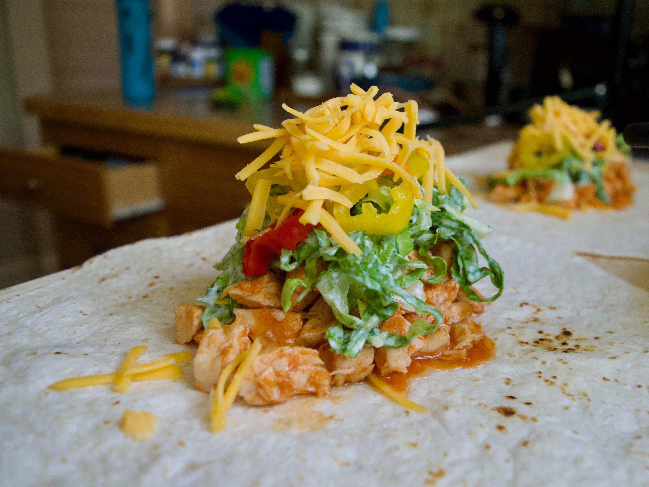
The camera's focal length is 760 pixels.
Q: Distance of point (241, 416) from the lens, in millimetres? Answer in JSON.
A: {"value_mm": 262}
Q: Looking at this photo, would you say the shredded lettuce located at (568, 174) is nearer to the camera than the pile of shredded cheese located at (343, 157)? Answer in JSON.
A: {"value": false}
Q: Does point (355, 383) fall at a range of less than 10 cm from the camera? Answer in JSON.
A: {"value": false}
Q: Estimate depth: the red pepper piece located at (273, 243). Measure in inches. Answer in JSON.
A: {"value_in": 11.5}
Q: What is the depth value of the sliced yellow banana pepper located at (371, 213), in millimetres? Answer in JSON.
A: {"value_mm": 293}
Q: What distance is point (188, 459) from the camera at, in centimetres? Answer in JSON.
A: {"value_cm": 24.2}
